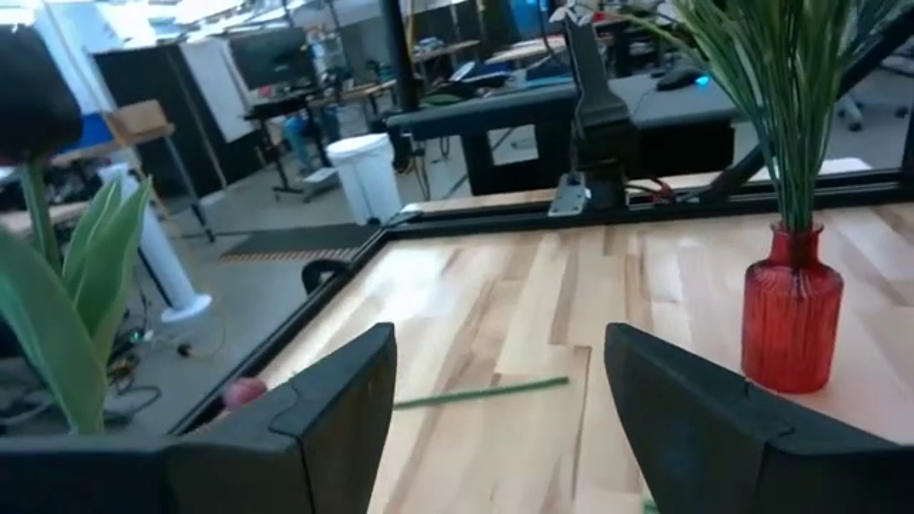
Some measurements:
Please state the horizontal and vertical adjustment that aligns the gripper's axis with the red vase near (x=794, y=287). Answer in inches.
right by 8.5 inches, then down by 2.7 inches
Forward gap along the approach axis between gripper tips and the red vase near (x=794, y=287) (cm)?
~19.2 centimetres
